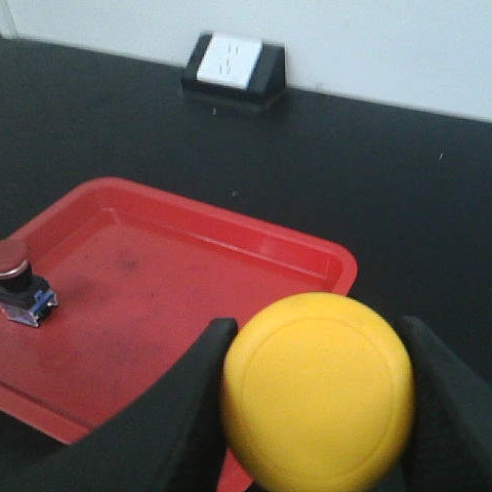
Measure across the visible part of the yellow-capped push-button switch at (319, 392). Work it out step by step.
Physical size: about 3.7 cm
Endpoints: (222, 392), (413, 392)
Size in the image = 413 - 222 = 191 px
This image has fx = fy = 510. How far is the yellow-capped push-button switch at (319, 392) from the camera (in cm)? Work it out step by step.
Distance = focal length * physical size / size in the image = 510 * 3.7 / 191 = 9.9 cm
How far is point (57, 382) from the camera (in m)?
0.417
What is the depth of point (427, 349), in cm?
10.0
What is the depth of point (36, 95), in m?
0.804
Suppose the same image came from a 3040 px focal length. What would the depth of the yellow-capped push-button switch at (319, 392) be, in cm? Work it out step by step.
Distance = focal length * physical size / size in the image = 3040 * 3.7 / 191 = 58.9 cm
